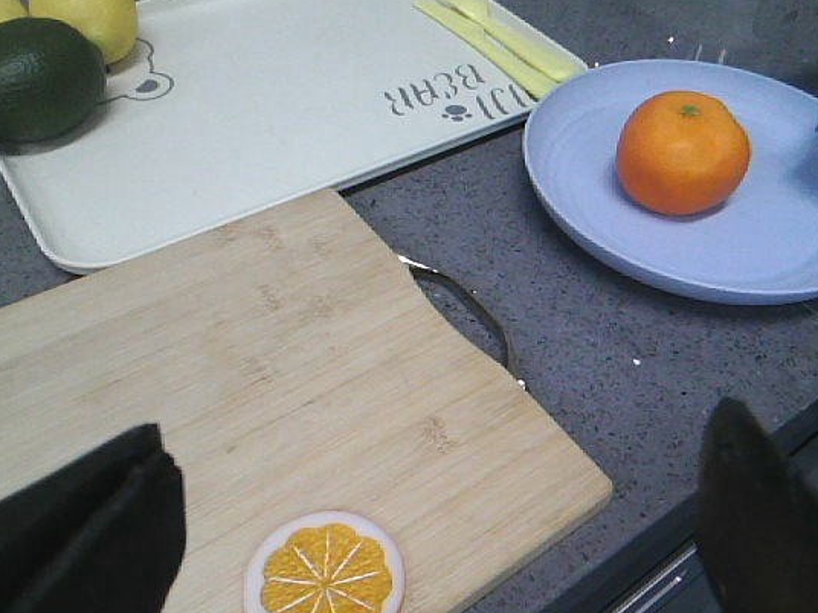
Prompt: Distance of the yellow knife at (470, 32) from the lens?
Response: 58.5 cm

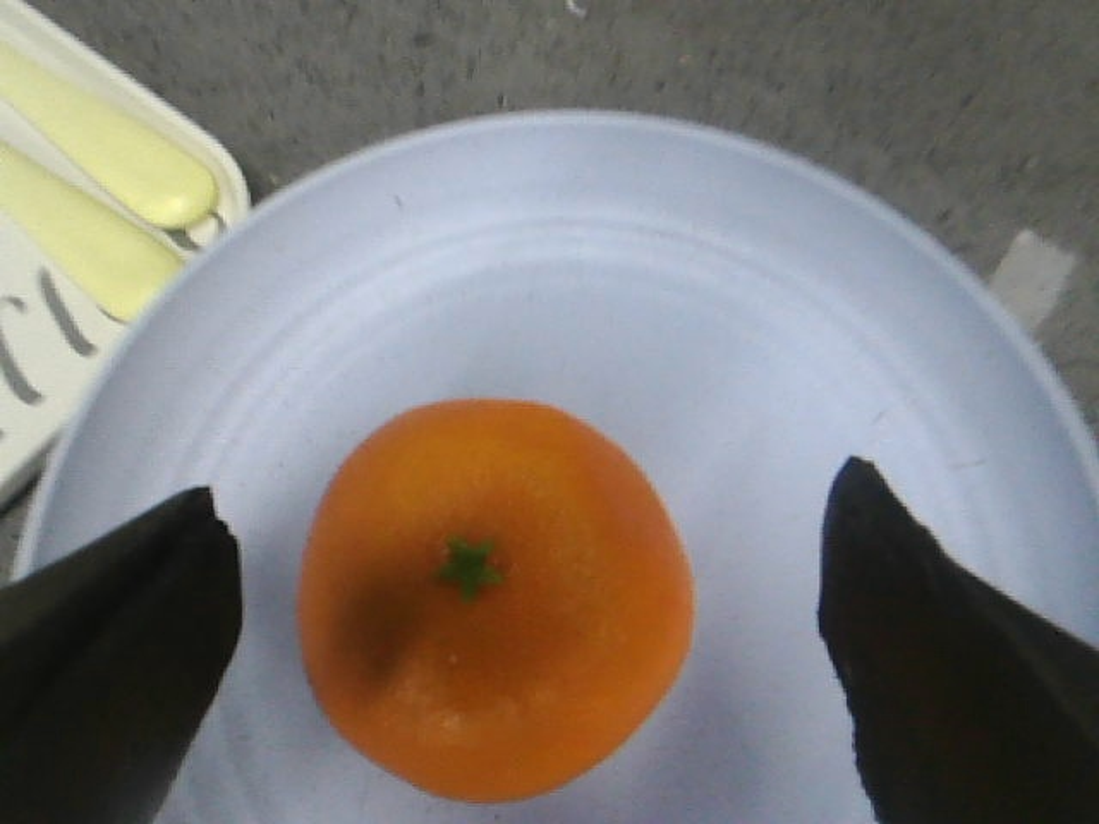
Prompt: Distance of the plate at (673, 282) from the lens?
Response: 22.2 cm

